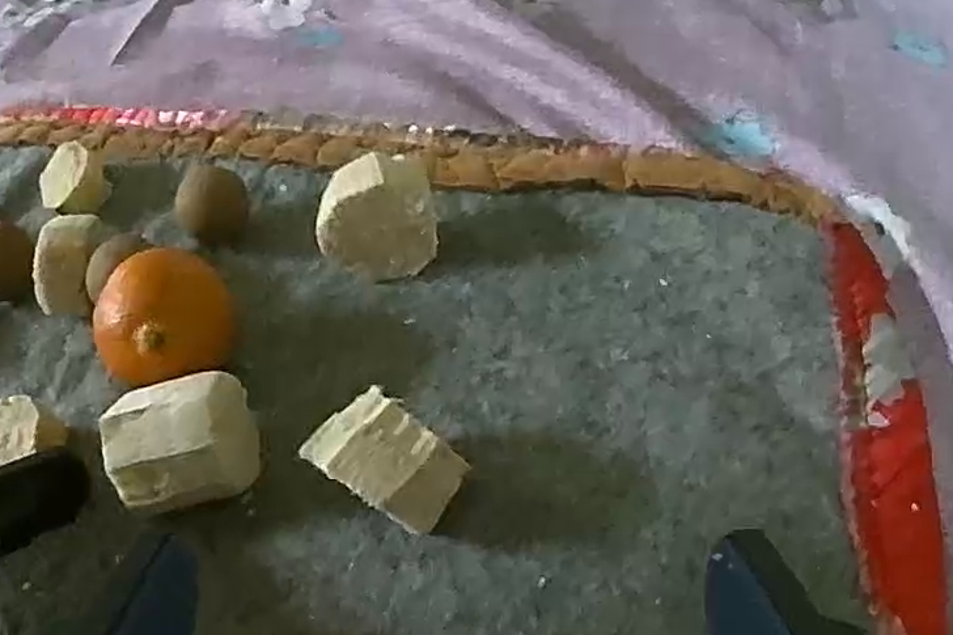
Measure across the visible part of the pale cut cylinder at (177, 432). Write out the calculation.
Real size ≈ 2.6 cm
Edge pixels: (166, 383), (193, 504)
Apparent size = √((193 - 166)² + (504 - 383)²) = 124 px
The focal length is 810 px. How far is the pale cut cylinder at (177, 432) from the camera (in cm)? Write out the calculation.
Distance from the camera = focal length × real size / apparent size = 810 × 2.6 / 124 = 17.0 cm
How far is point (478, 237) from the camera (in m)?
0.208
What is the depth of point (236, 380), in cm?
17.5
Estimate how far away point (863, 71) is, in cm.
24.0
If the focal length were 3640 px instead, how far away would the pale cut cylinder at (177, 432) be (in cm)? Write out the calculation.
Distance from the camera = focal length × real size / apparent size = 3640 × 2.6 / 124 = 76.3 cm
